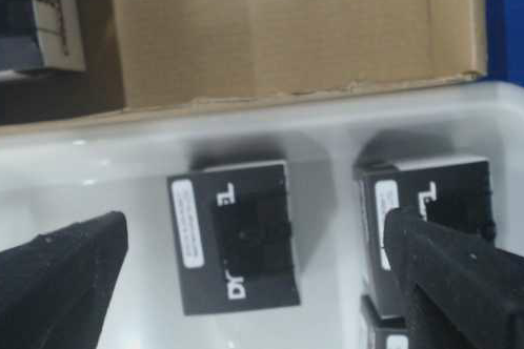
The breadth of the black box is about 4.5 cm.
